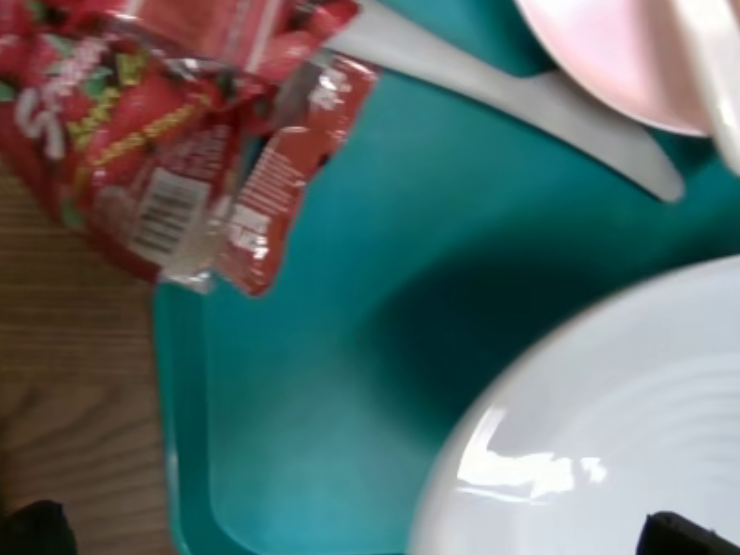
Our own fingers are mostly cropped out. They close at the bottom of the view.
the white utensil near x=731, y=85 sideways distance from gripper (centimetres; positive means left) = -12.3
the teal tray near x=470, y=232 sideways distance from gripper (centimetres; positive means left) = -4.5
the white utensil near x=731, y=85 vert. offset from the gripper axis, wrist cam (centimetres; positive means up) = 5.7
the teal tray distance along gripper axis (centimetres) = 15.3
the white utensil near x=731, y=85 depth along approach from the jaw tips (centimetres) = 13.6
